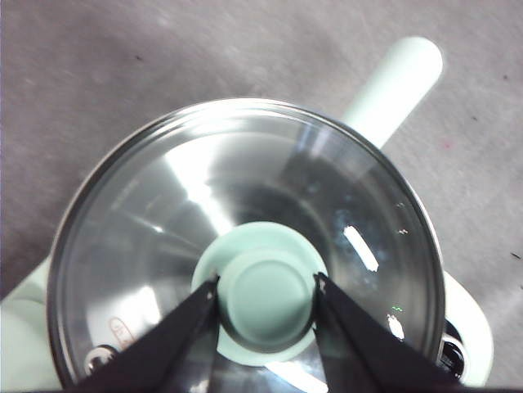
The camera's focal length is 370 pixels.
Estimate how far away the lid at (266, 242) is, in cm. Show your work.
Physical span: about 15.2 cm
Edges: (54, 246), (435, 240)
Span in the image = sqrt((435 - 54)^2 + (246 - 240)^2) = 381 px
Depth = focal length * physical span / span in the image = 370 * 15.2 / 381 = 14.8 cm
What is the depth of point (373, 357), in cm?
7.5
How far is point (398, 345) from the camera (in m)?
0.079
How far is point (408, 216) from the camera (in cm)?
16.0
